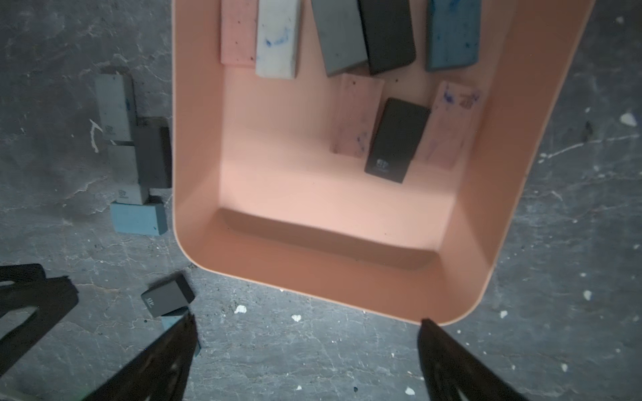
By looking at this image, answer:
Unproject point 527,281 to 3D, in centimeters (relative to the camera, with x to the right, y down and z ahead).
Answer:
(15.5, 5.4, 16.0)

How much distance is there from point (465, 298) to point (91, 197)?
306 mm

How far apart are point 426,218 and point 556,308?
0.111 m

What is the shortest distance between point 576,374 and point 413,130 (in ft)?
0.710

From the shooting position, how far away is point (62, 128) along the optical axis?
0.194 m

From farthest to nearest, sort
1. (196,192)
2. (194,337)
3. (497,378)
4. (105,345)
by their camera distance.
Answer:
(105,345), (196,192), (194,337), (497,378)

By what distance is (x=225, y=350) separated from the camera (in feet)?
0.722

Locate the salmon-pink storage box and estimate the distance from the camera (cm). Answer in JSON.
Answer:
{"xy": [195, 138], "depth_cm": 14.5}

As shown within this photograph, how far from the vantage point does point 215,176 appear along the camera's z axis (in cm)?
17.1

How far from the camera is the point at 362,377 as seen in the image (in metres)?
0.202

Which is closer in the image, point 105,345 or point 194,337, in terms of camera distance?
point 194,337

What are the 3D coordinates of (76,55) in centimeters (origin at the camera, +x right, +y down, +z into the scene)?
(-18.4, -10.7, 17.7)

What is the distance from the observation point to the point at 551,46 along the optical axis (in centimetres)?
10.6

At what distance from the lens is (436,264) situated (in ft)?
0.535

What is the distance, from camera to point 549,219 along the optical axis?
0.488ft

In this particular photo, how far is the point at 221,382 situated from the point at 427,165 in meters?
0.270

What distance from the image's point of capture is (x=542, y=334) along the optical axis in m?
0.167
